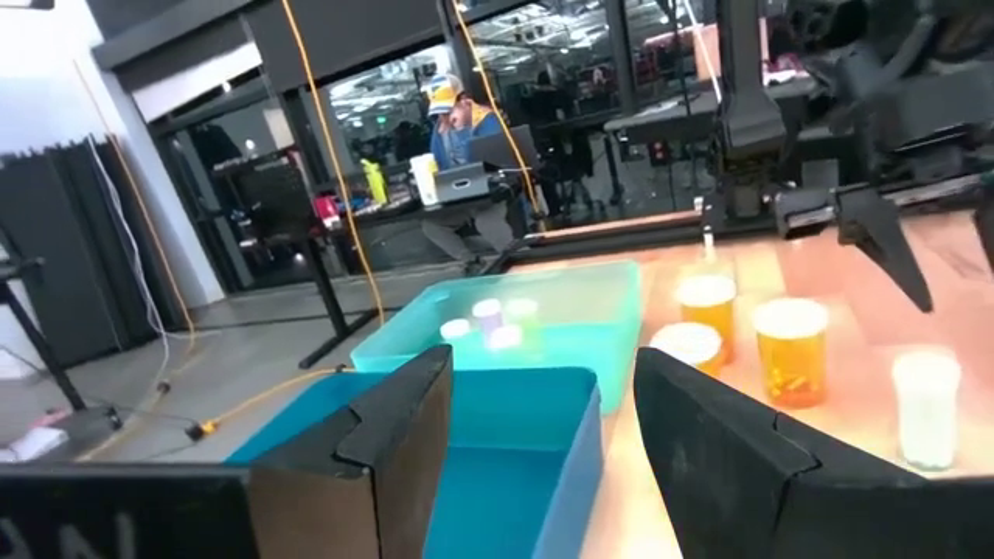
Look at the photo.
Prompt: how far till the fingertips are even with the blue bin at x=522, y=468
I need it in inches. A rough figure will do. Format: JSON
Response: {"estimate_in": 8}

